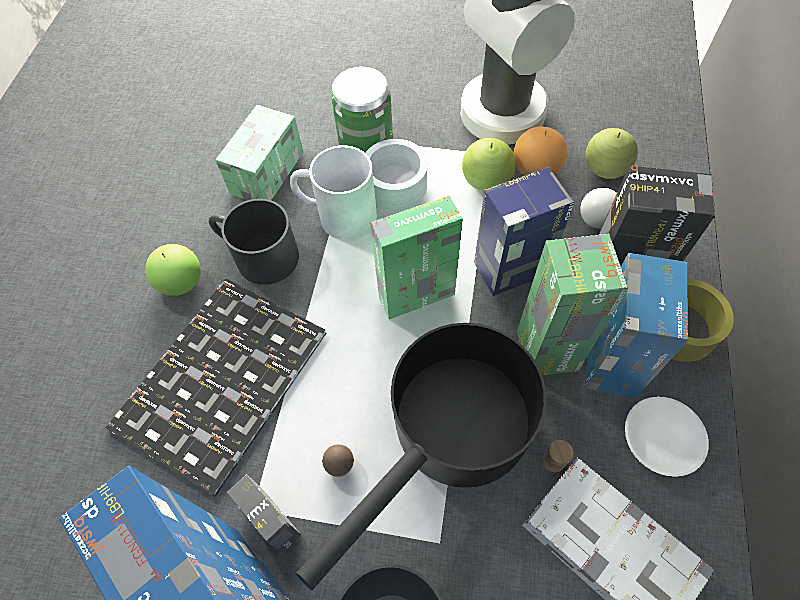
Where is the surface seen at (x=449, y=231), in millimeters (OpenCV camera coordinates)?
(56, -78, 693)

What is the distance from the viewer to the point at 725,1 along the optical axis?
2.20 metres

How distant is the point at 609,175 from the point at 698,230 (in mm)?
212

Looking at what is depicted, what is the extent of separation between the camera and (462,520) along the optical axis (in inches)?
27.29

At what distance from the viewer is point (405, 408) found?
2.475 feet

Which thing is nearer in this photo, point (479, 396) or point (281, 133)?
point (479, 396)

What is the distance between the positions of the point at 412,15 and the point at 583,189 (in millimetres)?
484

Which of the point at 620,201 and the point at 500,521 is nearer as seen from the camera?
the point at 500,521

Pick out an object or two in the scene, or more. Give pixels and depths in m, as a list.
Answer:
- pot (454,417): 0.747 m

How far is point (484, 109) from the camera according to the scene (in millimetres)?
955

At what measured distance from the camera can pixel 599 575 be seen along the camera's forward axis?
2.064 ft

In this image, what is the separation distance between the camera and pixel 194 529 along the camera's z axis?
18.45 inches

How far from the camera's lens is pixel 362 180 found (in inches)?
34.60

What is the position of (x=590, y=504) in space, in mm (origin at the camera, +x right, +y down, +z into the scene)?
(207, 223, 663)

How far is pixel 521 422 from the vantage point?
0.74 metres

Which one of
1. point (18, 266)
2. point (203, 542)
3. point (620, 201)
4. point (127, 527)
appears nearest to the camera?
point (127, 527)

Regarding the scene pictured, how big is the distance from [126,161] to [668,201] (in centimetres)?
79.8

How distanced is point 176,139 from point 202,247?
8.85 inches
